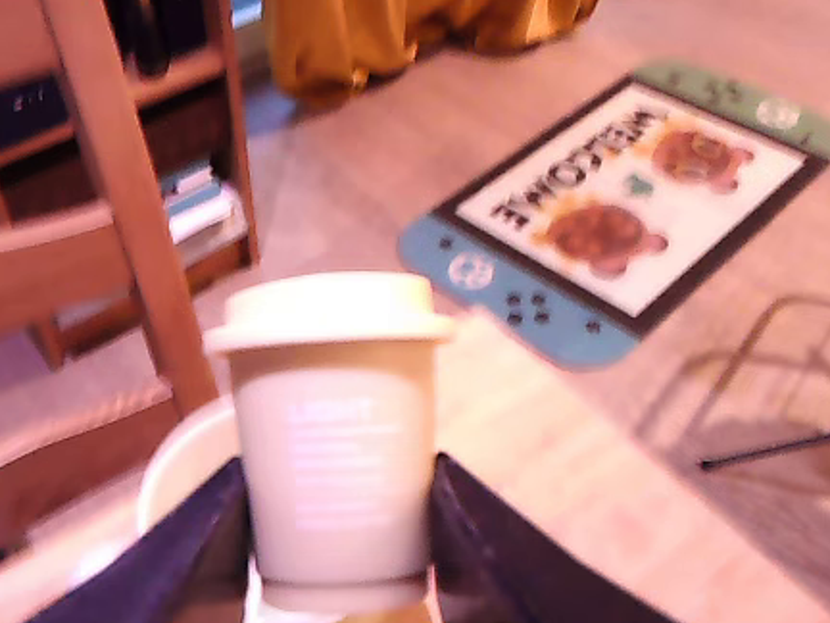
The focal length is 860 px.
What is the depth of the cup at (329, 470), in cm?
11.3
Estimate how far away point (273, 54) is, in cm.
181.5
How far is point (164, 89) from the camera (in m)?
1.243
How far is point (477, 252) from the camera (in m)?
1.530
